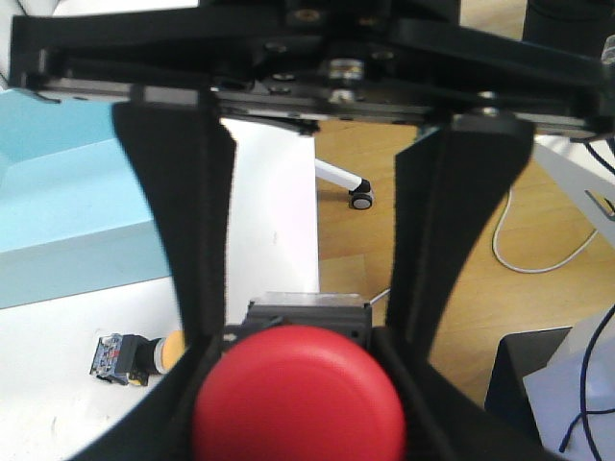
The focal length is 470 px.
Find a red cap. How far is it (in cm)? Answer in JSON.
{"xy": [299, 404], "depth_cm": 7.8}
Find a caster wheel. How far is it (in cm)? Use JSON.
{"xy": [361, 201], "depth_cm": 143.8}
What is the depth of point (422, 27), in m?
0.095
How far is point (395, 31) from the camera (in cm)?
9.4
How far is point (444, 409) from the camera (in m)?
0.075
